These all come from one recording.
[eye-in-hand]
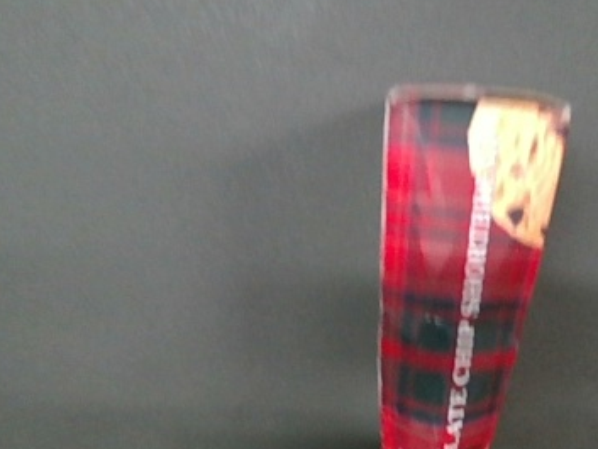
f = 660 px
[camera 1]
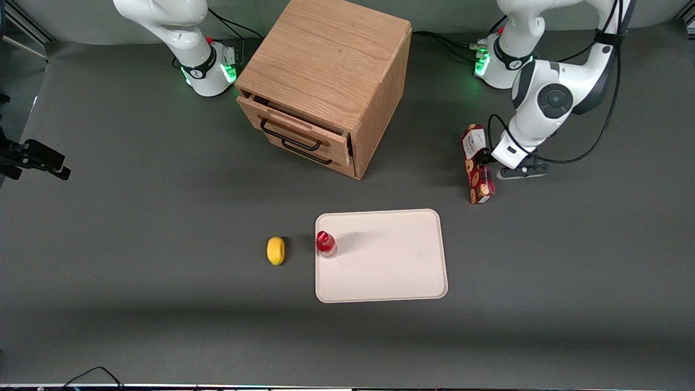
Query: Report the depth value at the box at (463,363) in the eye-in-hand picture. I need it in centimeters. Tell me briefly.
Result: About 13.5 cm.
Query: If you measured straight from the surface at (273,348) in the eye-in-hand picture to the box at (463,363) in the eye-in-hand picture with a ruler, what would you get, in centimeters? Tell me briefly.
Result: I'd say 11.7 cm.
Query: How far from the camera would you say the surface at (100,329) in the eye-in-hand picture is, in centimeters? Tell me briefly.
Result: I'd estimate 25.0 cm.
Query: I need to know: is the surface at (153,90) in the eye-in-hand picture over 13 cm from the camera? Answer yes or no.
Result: Yes.
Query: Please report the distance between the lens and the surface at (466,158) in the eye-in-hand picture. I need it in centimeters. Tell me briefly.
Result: It's 12.1 cm away.
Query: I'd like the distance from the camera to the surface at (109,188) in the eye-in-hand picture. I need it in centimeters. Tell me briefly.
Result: Roughly 24.0 cm from the viewpoint.
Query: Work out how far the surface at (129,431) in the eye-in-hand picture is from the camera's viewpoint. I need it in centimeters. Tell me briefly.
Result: I'd say 25.5 cm.
